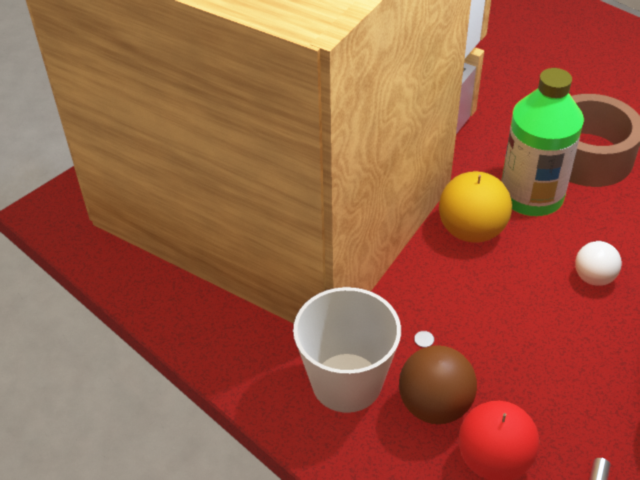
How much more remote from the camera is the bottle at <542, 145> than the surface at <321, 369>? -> With the surface at <321, 369> set to zero depth, the bottle at <542, 145> sits at 14.8 cm.
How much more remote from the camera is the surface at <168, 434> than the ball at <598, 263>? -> With the ball at <598, 263> set to zero depth, the surface at <168, 434> sits at 96.3 cm.
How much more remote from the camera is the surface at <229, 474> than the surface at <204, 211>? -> With the surface at <204, 211> set to zero depth, the surface at <229, 474> sits at 93.8 cm.
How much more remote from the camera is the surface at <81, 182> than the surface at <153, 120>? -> With the surface at <153, 120> set to zero depth, the surface at <81, 182> sits at 14.1 cm.
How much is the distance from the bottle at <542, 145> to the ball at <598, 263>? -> The ball at <598, 263> lies at a distance from the bottle at <542, 145> of about 12.6 cm.
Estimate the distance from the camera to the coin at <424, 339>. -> Looking through the camera, the coin at <424, 339> is about 86.2 cm away.
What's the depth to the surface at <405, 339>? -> From where the picture was taken, the surface at <405, 339> is about 86.5 cm away.
